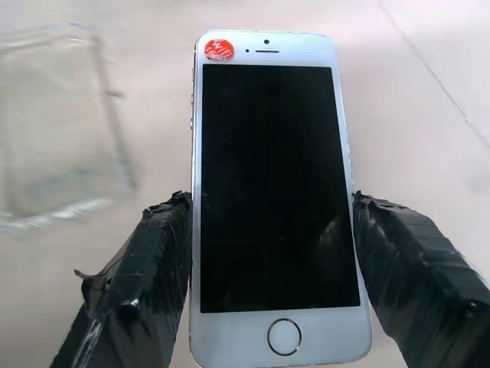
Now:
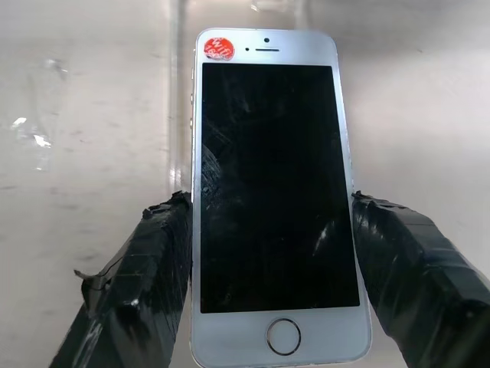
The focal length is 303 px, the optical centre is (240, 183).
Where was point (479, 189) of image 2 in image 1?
hidden
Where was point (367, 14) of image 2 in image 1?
[155, 43]
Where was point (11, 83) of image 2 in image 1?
out of view
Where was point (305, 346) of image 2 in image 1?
moved
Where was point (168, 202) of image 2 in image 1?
on the gripper
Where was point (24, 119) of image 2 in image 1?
out of view
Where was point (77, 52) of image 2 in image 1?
out of view
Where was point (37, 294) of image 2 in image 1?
out of view
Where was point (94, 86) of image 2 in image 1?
out of view
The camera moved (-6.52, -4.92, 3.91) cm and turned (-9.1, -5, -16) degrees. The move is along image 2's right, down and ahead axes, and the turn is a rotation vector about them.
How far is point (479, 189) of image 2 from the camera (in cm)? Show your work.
Same point in image 1: hidden, so can't triangulate
Estimated depth ≈ 12.0 cm
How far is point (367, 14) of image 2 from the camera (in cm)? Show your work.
Same point in image 1: (155, 43)
Lens distortion: small
With the camera's turn undone = (155, 43) rotated by (9.1, 5, 16) degrees = (228, -34)
Disparity in x = 228 - 367 = -139 px
Pixels from centre = 228 - 240 = -12 px
Depth = (focal length × move right - pixels from centre × move ahead) / disparity = (303 × (-6.52) - (-12) × 3.91) / (-139) = (-1975.56 - (-46.92)) / (-139) = -1928.64 / (-139) = 13.9 cm
